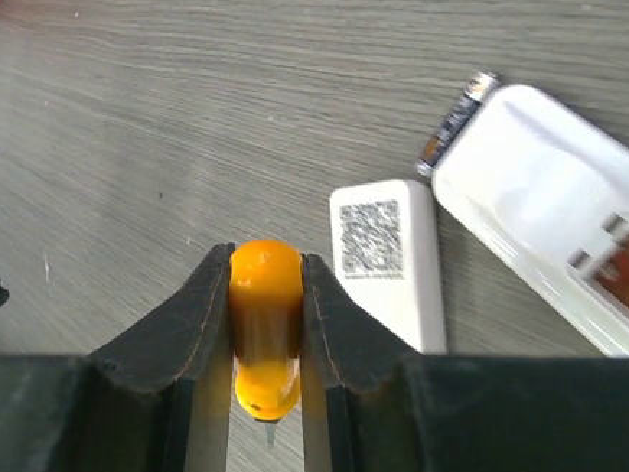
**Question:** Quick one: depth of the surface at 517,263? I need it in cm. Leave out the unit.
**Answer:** 18.0

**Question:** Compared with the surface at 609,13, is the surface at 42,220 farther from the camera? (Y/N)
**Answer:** Y

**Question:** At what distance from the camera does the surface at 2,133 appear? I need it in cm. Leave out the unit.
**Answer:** 46.3

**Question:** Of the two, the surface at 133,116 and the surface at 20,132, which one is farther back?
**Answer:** surface at 20,132

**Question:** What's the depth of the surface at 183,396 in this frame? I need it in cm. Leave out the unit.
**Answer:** 5.1

